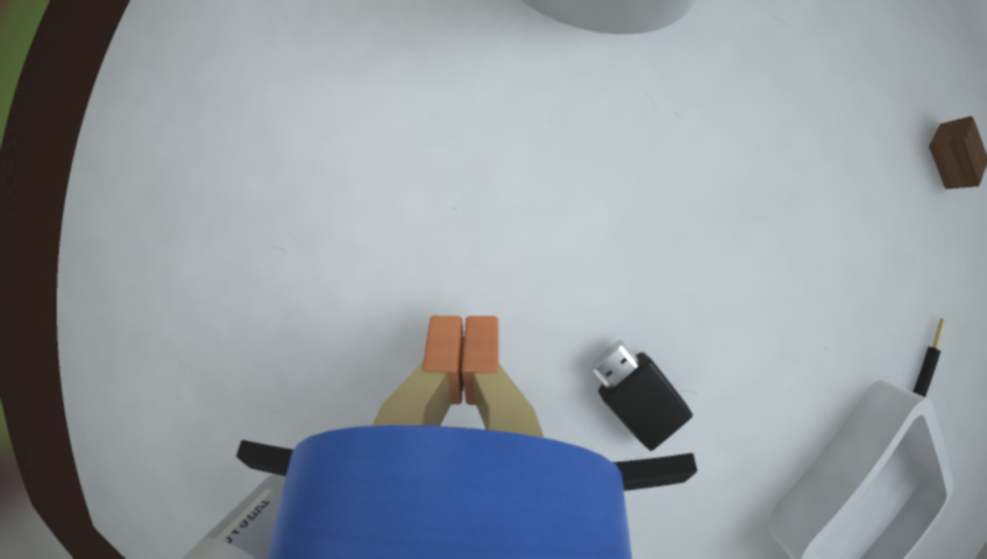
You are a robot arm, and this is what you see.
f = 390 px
Question: side-to-side offset of the plug seen at (639, 395) from fingertips
[inches]
Answer: right by 2.3

Question: Left or right of the claw is the plug seen at (927, 363)?
Answer: right

Question: How far apart are the fingertips and the spot at (748, 308)? [inches] Digits only.
Answer: 4.2

Question: Is the spot at (872, 213) beyond where the jaws end up after a 2 in advance along their pointing direction?
Answer: nope

Question: How far does the plug seen at (927, 363) lie from the point of view of this shot? [inches] Digits only.
Answer: 4.6

